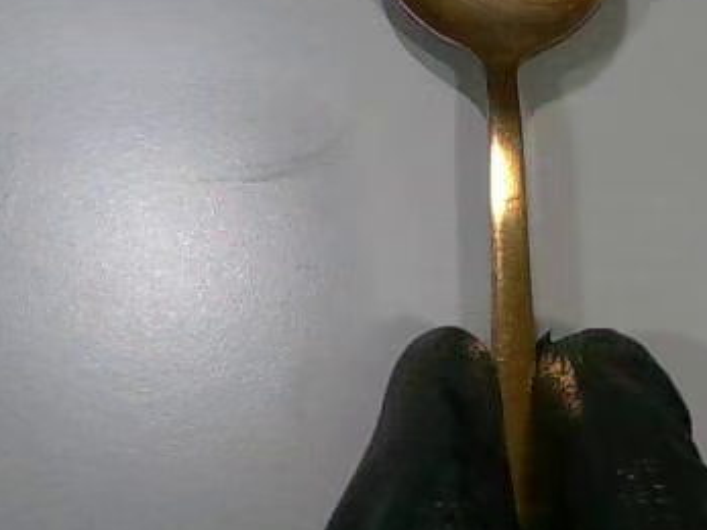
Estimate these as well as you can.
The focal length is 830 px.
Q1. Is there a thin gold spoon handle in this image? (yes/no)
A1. Yes.

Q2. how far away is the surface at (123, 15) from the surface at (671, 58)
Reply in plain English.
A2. The surface at (671, 58) and the surface at (123, 15) sit about 0.080 m from each other.

